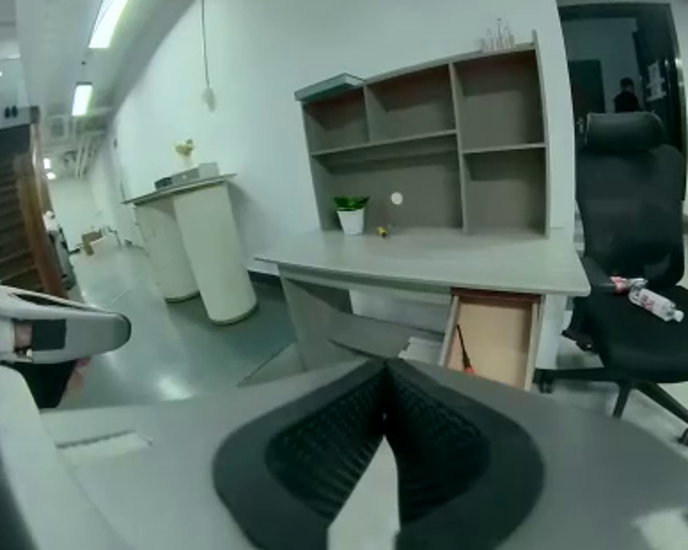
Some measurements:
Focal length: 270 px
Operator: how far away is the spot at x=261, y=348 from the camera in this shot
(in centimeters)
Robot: 119.5 centimeters.
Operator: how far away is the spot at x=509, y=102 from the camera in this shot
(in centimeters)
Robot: 62.3 centimeters.
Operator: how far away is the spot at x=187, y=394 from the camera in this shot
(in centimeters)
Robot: 96.9 centimeters.
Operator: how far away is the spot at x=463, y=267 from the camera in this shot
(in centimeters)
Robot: 60.1 centimeters.
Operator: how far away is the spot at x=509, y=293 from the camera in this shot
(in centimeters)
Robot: 51.6 centimeters.
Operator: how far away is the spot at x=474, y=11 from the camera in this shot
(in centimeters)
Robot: 54.1 centimeters.
